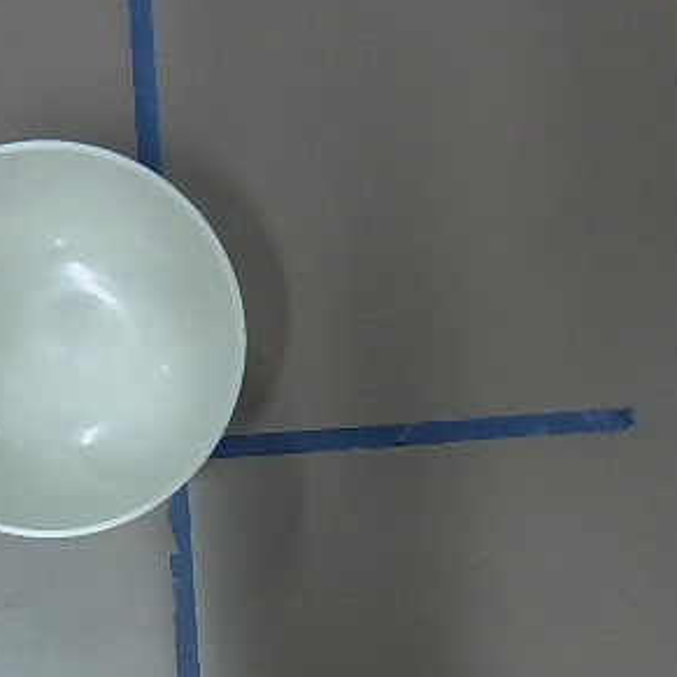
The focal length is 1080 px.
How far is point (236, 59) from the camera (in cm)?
47.0
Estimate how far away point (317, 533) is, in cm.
48.3
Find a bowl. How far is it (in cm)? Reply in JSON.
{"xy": [47, 336], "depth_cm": 47.4}
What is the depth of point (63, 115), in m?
0.472
